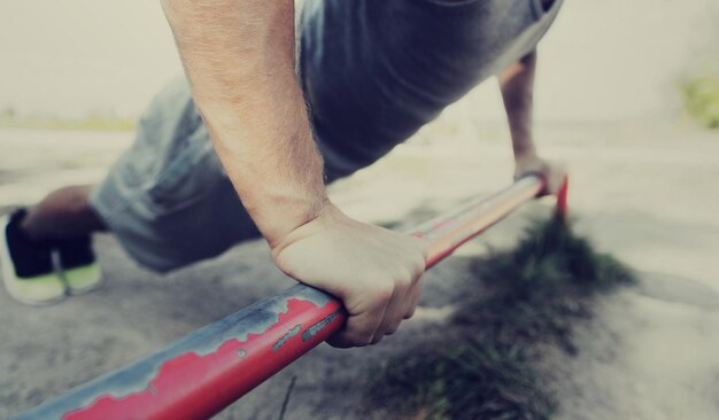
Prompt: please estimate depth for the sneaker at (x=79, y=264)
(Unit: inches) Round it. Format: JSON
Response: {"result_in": 50}

